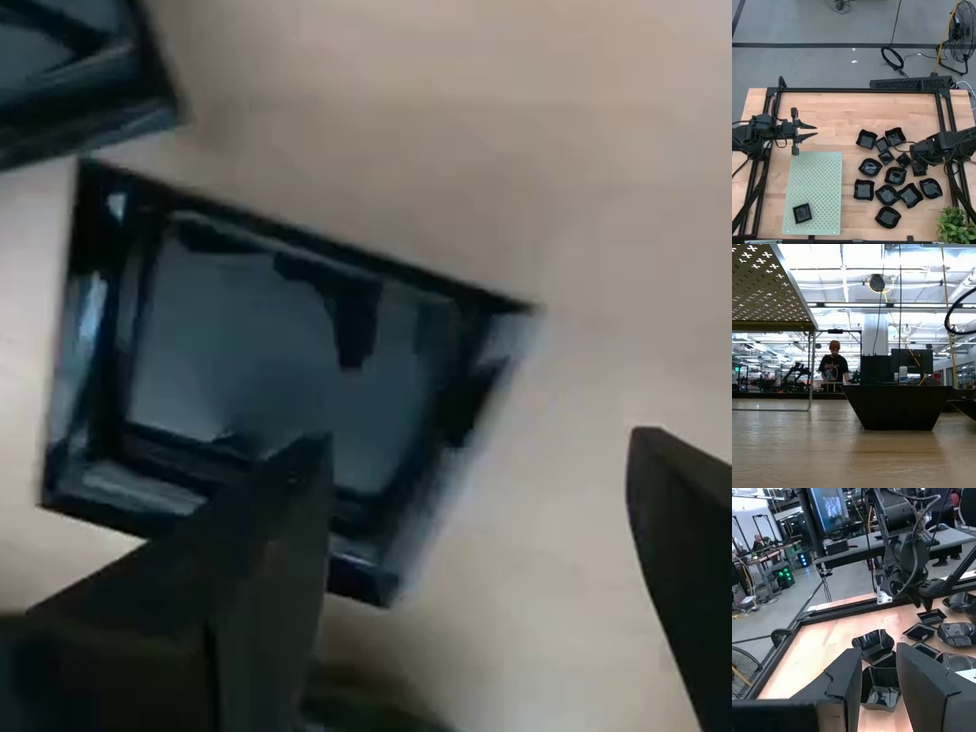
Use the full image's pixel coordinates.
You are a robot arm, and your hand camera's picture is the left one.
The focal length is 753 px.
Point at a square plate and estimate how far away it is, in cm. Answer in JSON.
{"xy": [274, 383], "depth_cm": 12.3}
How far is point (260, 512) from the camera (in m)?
0.077
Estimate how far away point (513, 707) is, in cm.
15.8
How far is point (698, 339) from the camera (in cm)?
11.6
